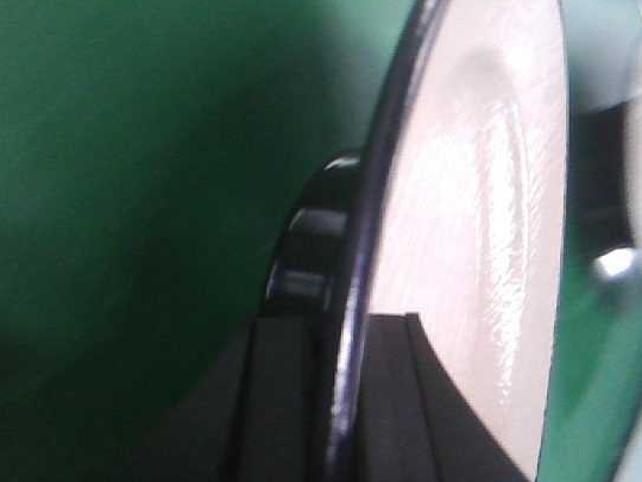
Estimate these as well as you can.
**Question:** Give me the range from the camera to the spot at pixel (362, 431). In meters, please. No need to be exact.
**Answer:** approximately 0.08 m

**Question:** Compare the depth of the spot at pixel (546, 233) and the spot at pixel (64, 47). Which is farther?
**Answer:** the spot at pixel (546, 233)

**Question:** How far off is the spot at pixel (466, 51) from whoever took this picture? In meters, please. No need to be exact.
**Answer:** approximately 0.16 m

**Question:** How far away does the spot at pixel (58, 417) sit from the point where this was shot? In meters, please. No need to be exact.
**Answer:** approximately 0.17 m

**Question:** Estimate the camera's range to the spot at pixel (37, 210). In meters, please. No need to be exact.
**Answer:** approximately 0.16 m

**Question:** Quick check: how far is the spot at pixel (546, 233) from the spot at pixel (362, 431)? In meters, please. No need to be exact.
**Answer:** approximately 0.19 m

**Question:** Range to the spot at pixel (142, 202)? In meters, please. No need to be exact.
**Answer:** approximately 0.18 m

